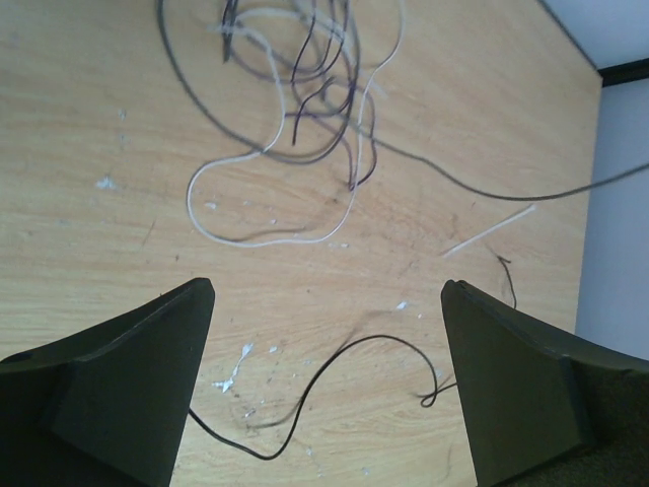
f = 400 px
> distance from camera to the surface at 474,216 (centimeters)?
About 50.0 cm.
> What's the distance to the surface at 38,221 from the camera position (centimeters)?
Looks like 21.5 cm.
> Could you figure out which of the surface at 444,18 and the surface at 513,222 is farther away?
The surface at 513,222, by depth.
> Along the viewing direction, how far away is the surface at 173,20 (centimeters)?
That's 25.4 cm.
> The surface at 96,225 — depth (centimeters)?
23.4 cm or so.
